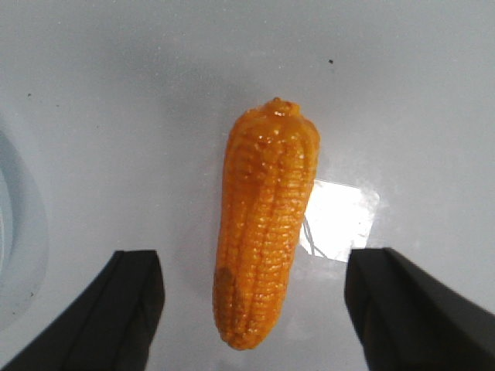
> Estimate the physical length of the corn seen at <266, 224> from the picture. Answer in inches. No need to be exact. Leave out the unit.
5
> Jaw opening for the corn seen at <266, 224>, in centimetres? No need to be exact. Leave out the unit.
4
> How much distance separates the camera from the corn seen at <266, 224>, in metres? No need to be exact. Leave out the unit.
0.17
